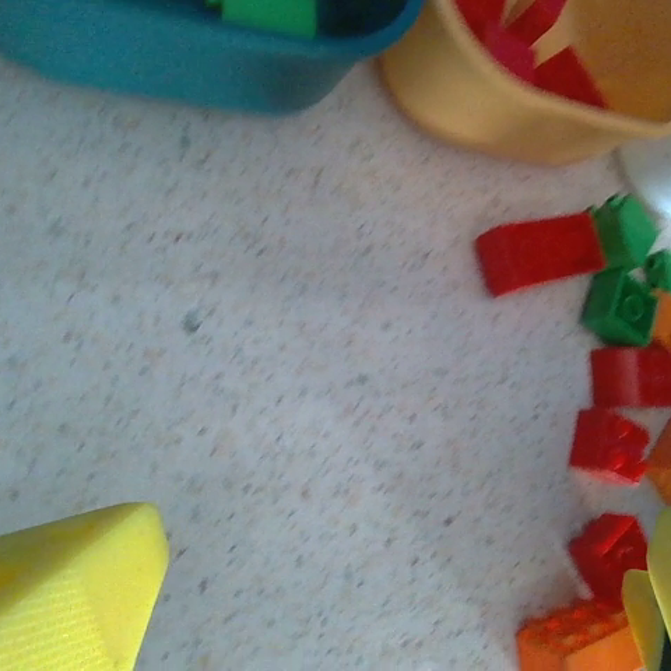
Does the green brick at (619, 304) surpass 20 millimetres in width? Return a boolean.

True

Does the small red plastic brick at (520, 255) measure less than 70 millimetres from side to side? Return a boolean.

True

